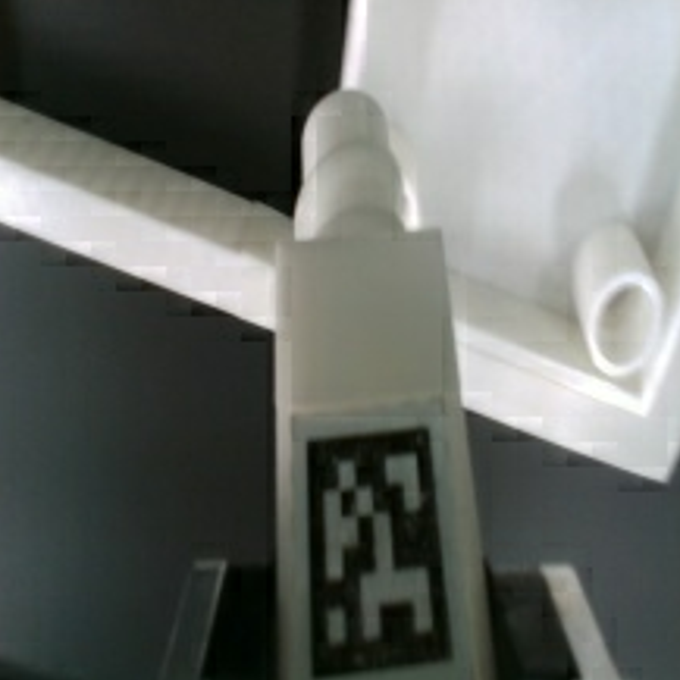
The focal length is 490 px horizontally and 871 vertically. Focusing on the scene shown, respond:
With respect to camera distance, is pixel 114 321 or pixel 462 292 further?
pixel 114 321

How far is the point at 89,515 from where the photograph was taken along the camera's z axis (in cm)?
34.6

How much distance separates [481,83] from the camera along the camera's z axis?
0.23 meters

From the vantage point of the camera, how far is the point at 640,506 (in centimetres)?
30.4

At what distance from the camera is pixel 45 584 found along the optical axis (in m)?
0.38

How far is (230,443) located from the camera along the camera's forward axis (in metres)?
0.31

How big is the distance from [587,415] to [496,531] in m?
0.09

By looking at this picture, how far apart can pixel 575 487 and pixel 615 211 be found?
10.7cm

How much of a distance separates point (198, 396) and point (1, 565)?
198 mm

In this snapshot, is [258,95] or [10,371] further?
[10,371]

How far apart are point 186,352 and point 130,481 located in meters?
0.08

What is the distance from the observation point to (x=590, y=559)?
1.056 ft

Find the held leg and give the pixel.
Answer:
[371,336]

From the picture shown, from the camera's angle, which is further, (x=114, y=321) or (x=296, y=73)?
(x=114, y=321)

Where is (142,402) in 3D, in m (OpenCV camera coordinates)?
(-0.121, 0.022, 0.307)

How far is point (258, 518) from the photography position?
0.33 m

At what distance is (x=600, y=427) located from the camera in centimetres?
24.9

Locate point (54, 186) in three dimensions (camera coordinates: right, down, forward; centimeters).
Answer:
(-13.0, -4.0, 22.9)
